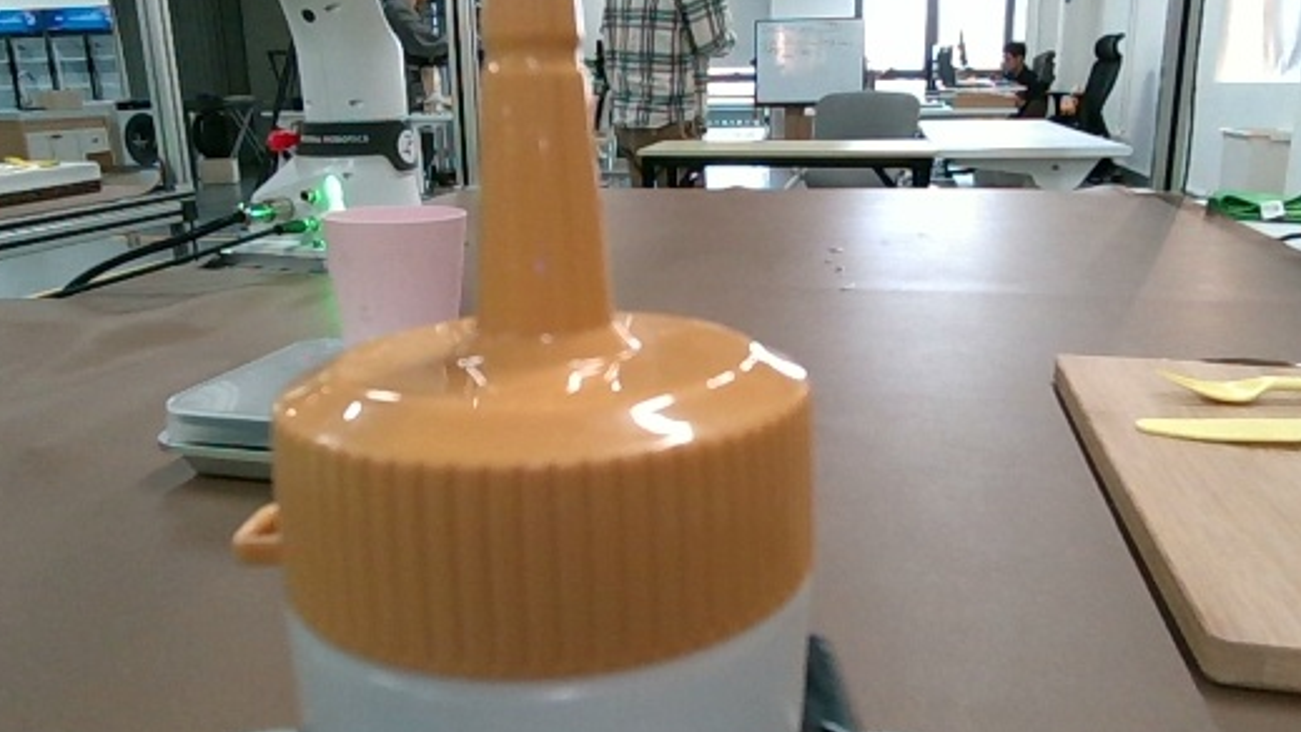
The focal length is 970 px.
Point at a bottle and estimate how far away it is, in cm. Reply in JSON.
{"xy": [540, 515], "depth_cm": 7.7}
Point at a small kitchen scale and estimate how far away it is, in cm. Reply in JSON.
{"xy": [216, 432], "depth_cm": 46.6}
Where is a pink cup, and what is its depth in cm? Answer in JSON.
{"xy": [394, 251], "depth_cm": 48.7}
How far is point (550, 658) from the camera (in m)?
0.079
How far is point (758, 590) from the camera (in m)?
0.087
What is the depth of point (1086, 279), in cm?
90.5
